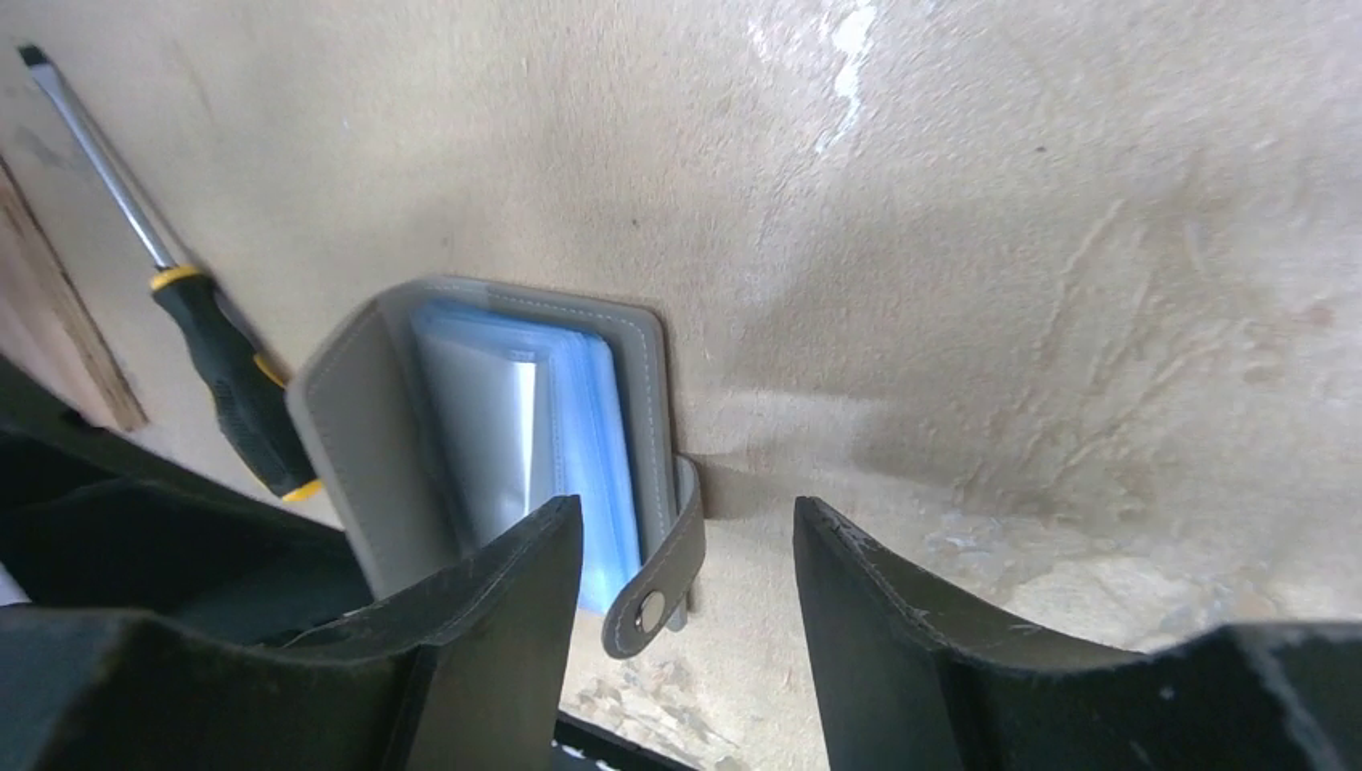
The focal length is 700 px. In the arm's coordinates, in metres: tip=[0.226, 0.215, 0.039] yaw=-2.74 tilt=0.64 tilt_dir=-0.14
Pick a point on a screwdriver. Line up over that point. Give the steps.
Screwdriver: at (243, 384)
Where the gripper would land: (757, 447)
Error right in the picture: about -0.214 m
Error up in the picture: about -0.034 m, after correcting for the viewing angle (in raw pixels, the point is above the landing spot)
Picture right, in the arm's axes = (cos(yaw), sin(yaw)) = (cos(-2.74), sin(-2.74)) = (-0.920, -0.391)
Picture up, in the arm's axes = (-sin(yaw), cos(yaw)) = (0.391, -0.920)
Move = error right * picture right + error up * picture up = -0.214 * (-0.920, -0.391) + (-0.034) * (0.391, -0.920) = (0.184, 0.115) m
Goal = tip + move = (0.226, 0.215) + (0.184, 0.115) = (0.410, 0.330) m
Length of the move = sqrt(0.184^2 + 0.115^2) = 0.217 m
Lined up before moving (within 0.02 m)? 0.217 >= 0.02, so no
